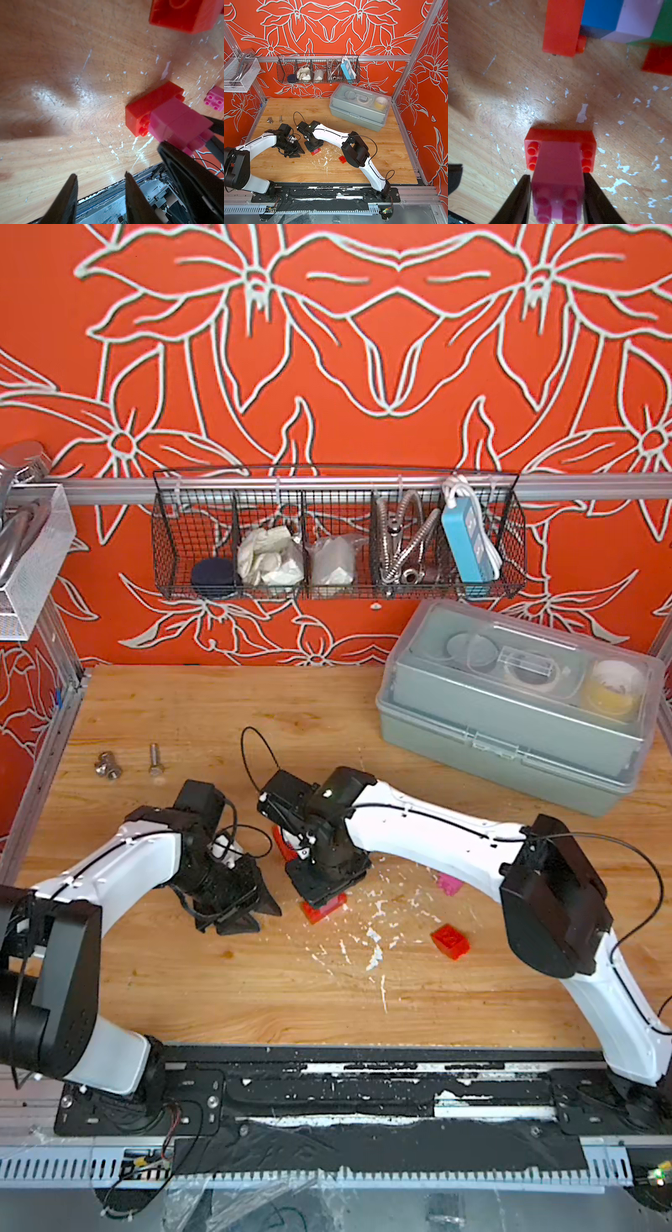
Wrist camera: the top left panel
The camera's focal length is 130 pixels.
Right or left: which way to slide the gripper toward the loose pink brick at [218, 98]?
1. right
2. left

1

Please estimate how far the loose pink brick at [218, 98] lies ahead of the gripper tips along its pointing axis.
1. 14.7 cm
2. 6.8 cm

1

